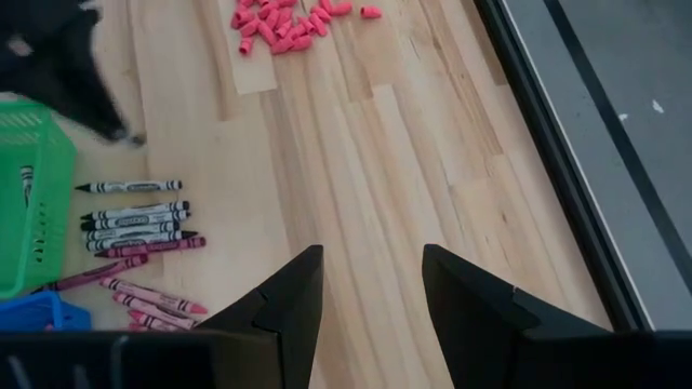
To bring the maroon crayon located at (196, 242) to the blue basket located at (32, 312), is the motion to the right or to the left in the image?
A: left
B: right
A: left
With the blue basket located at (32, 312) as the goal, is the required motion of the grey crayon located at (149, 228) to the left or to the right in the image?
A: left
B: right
A: left
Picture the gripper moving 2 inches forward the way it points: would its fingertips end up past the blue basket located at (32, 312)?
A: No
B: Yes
A: No
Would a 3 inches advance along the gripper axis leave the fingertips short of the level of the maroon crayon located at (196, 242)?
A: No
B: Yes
B: Yes
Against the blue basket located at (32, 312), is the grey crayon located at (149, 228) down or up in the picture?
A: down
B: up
B: up
